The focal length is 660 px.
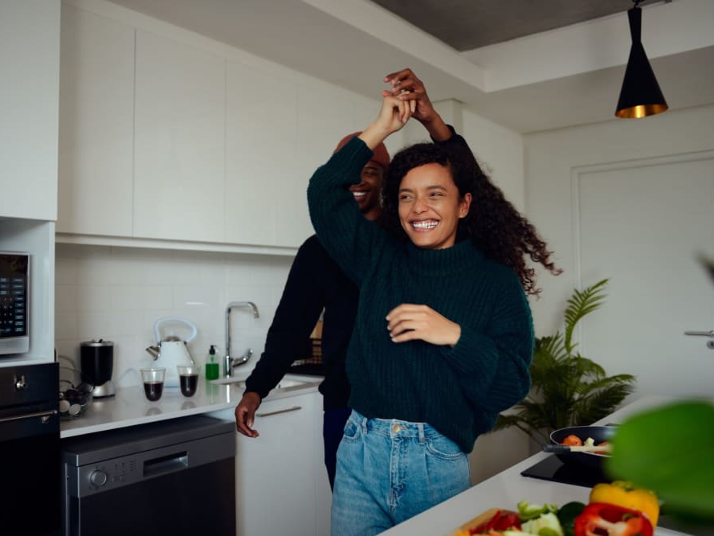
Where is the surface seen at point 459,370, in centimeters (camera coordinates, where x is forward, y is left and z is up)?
(140, -22, -22)

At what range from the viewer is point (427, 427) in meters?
1.47

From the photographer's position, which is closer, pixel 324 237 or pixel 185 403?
pixel 324 237

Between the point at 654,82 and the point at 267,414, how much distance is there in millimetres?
2176

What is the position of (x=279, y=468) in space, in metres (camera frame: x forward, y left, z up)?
(2.78, 0.33, -0.84)

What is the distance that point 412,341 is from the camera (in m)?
1.50

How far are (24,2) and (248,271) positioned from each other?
1.76 metres

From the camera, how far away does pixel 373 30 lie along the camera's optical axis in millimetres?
2928

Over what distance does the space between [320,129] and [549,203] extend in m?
2.24

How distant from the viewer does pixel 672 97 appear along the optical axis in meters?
4.04

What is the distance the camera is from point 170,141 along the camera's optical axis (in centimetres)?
269

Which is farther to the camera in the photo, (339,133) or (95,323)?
(339,133)

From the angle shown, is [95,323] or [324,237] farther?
[95,323]

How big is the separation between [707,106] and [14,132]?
404cm

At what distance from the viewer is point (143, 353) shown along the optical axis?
2956 mm

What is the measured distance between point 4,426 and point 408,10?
2.65 metres

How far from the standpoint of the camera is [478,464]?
166 inches

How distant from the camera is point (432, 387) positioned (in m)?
1.47

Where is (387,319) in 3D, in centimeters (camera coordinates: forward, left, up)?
(144, -7, -11)

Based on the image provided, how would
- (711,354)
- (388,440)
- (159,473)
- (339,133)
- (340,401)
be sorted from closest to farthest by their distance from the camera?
1. (388,440)
2. (340,401)
3. (159,473)
4. (339,133)
5. (711,354)

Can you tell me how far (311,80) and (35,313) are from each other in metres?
1.89

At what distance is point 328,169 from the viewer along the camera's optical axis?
5.30 ft

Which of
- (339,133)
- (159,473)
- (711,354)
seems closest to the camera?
(159,473)
